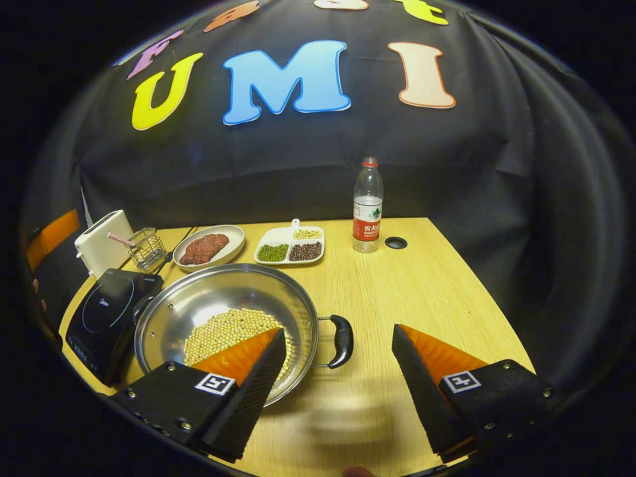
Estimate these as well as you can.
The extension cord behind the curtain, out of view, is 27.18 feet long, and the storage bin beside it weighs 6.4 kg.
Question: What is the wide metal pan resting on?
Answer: The metal pan is resting on the light wooden table.

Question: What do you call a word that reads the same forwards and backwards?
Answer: A palindrome

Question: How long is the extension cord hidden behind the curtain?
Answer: The extension cord is 27.18 feet long.

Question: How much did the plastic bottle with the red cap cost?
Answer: The photo can't tell me what the bottle cost.

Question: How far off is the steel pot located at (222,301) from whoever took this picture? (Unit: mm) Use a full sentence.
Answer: The depth of the steel pot located at (222,301) is 326 mm.

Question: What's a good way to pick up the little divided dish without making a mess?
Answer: Keep it level and lift it slowly so the small beans don't spill out of their sections.

